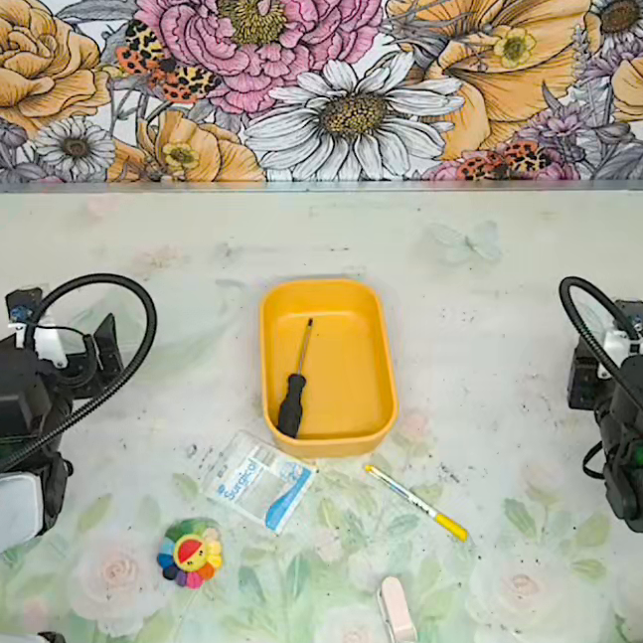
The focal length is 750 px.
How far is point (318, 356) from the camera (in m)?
1.052
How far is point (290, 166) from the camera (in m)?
1.251
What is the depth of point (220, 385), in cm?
101.2
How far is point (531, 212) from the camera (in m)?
1.228
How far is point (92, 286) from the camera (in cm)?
76.0
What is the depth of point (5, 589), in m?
0.839
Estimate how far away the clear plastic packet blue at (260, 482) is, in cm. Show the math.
Edges: (221, 459), (300, 504)
True span: about 11.0 cm
Span in pixels = sqrt((300 - 221)^2 + (504 - 459)^2) = 91 px
Depth = focal length * true span / span in pixels = 750 * 11.0 / 91 = 90.7 cm
